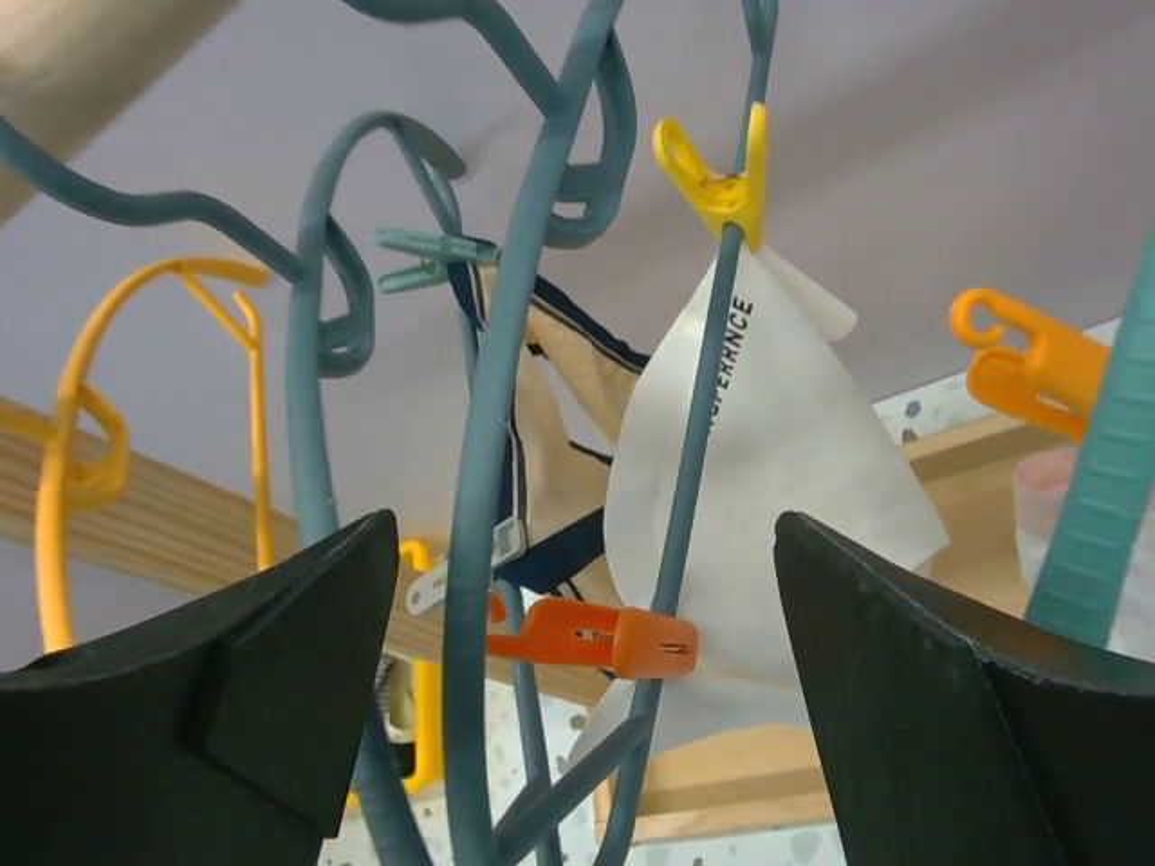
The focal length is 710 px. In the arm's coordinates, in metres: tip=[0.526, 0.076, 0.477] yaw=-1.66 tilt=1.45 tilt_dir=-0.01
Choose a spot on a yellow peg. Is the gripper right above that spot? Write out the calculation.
Yellow peg: pixel (728, 199)
Going straight down, the gripper lands at: (585, 529)
Offset right in the picture ≈ 0.029 m
Offset up in the picture ≈ 0.120 m
Picture right, in the arm's axes = (cos(yaw), sin(yaw)) = (cos(-1.66), sin(-1.66)) = (-0.089, -0.996)
Picture up, in the arm's axes = (-sin(yaw), cos(yaw)) = (0.996, -0.089)
Move = offset right · picture right + offset up · picture up = 0.029 · (-0.089, -0.996) + 0.120 · (0.996, -0.089) = (0.117, -0.040) m
New position = tip + move = (0.526, 0.076) + (0.117, -0.040) = (0.643, 0.036) m
Distance to move = √(0.117² + (-0.040)²) = 0.124 m
Lined up (within 0.02 m)? 0.124 ≥ 0.02, so no
